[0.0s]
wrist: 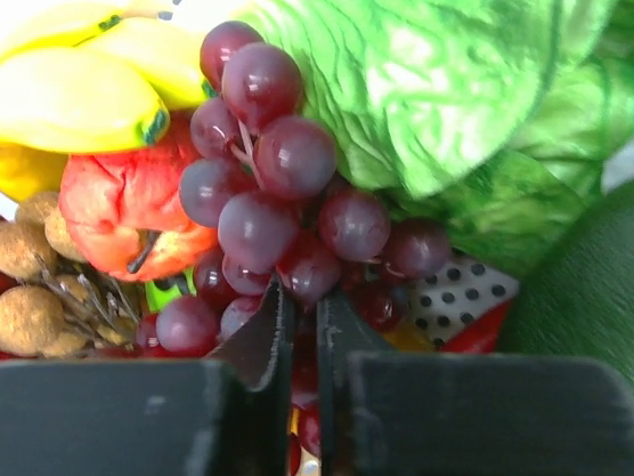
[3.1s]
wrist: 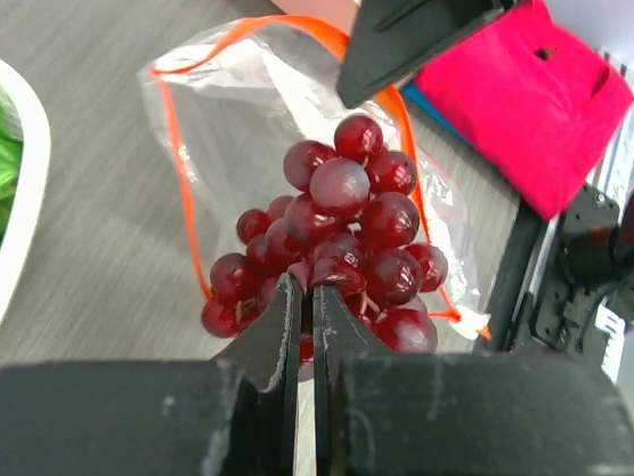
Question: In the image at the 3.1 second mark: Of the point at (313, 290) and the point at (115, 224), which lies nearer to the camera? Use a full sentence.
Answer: Measured from the camera, the closer of the point at (313, 290) and the point at (115, 224) is the point at (313, 290).

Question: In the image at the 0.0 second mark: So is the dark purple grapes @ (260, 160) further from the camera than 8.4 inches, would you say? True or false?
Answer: false

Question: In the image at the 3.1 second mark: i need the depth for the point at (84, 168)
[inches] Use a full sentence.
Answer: The point at (84, 168) appears at a camera distance of 14.2 inches.

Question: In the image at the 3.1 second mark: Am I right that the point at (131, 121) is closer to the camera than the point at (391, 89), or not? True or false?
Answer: false

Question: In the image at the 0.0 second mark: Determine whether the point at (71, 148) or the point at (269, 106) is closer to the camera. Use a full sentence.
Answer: Weighing the point at (71, 148) against the point at (269, 106) for camera distance, the nearer is the point at (269, 106).

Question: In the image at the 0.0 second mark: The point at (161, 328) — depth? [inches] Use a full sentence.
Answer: The picture puts the point at (161, 328) at a depth of 5.8 inches.

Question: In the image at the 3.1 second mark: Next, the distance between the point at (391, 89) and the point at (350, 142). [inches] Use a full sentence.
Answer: The distance from the point at (391, 89) to the point at (350, 142) is 2.4 inches.

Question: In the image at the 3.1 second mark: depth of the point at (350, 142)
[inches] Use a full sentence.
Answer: The distance between the lens and the point at (350, 142) is 6.9 inches.

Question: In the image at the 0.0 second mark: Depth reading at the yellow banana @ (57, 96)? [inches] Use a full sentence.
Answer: The yellow banana @ (57, 96) has a depth from the camera of 5.0 inches.

